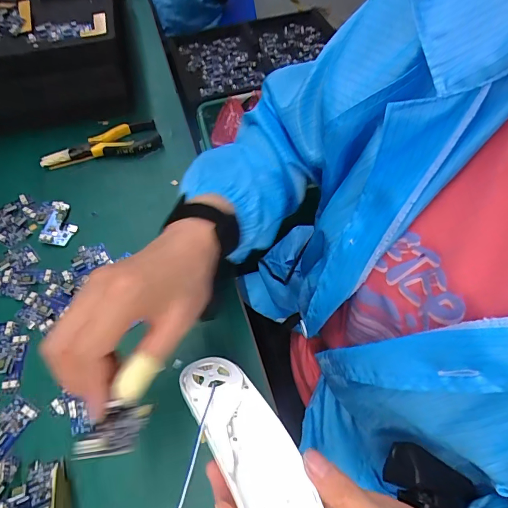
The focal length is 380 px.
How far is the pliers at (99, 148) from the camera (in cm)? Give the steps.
Opposite edges: (40, 158), (162, 138)
Physical span across the view ~ 17.4 cm
Span in the image = sqrt((162 - 40)**2 + (158 - 138)**2) = 124 px
Distance = focal length * physical span / span in the image = 380 * 17.4 / 124 = 53.3 cm
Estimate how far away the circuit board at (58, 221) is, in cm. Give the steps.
Opposite edges: (69, 204), (53, 246)
Physical span across the view ~ 5.4 cm
Span in the image = sqrt((69 - 53)**2 + (246 - 204)**2) = 45 px
Distance = focal length * physical span / span in the image = 380 * 5.4 / 45 = 45.6 cm
